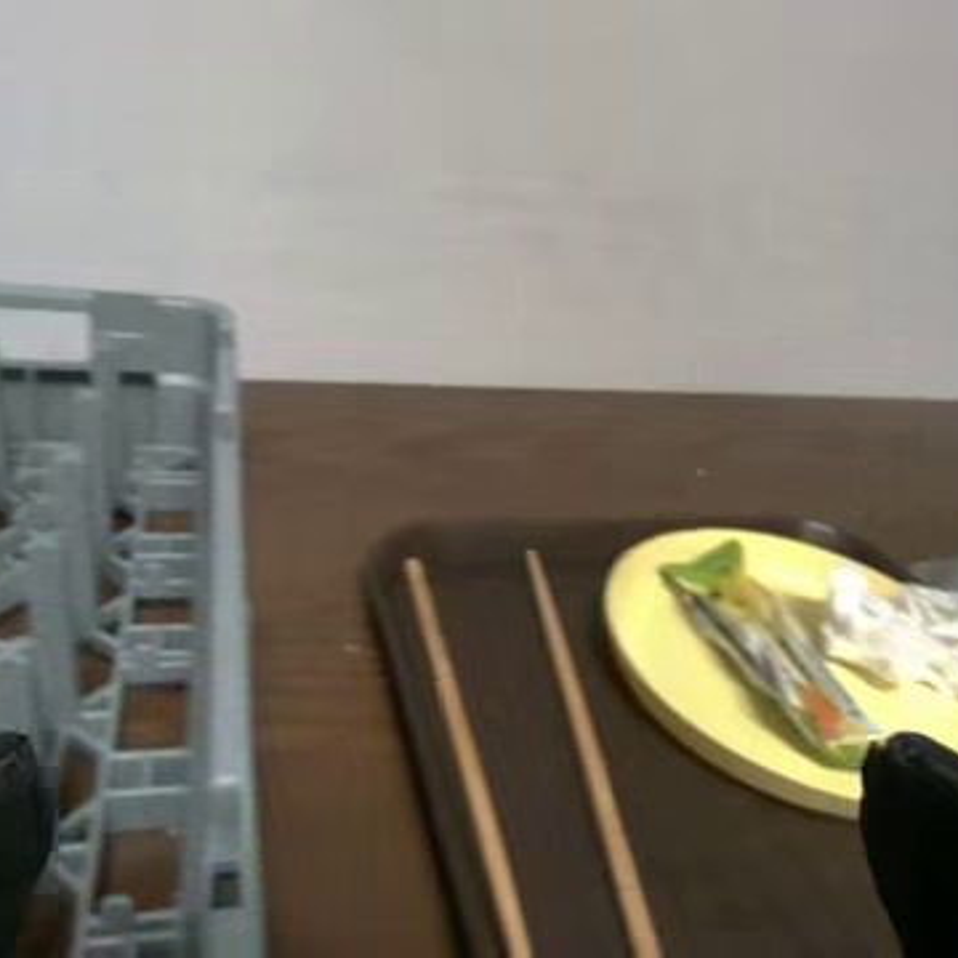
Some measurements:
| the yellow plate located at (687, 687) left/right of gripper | Right. |
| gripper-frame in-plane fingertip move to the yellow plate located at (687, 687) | Right by 107 millimeters, down by 178 millimeters. |
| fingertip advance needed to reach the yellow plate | 231 millimeters. |
